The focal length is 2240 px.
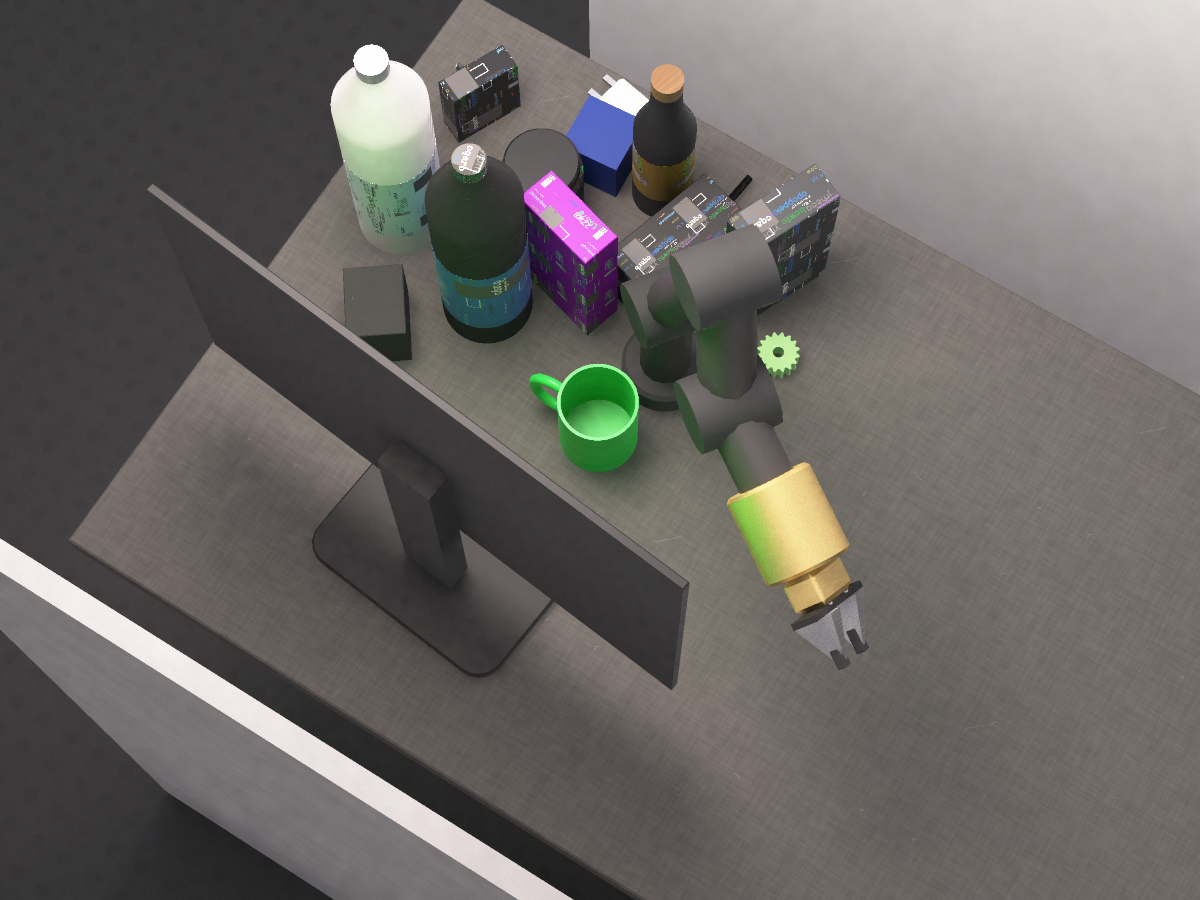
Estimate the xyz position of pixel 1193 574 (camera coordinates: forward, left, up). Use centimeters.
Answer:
(210.1, -55.6, -11.7)

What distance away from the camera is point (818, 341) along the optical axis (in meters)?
2.179

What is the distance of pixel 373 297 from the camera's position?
212.0 cm

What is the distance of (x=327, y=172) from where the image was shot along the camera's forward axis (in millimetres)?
3196

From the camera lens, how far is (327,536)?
210.6 centimetres

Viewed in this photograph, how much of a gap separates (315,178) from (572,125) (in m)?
1.076

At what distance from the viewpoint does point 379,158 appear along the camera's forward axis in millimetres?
2012

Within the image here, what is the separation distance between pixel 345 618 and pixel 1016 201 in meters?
0.966

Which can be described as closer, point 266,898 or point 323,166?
point 266,898

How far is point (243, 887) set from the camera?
9.408 ft

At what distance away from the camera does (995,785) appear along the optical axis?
203.7cm

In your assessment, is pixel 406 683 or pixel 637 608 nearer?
pixel 637 608

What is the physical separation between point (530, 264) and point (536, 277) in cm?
2.0

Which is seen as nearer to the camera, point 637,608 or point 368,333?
point 637,608

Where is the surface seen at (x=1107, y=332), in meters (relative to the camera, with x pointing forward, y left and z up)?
(2.718, -0.615, 0.142)

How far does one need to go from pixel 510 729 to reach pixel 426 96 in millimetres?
579

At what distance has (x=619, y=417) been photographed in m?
2.150

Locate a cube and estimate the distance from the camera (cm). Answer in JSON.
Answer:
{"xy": [604, 144], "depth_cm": 218.2}
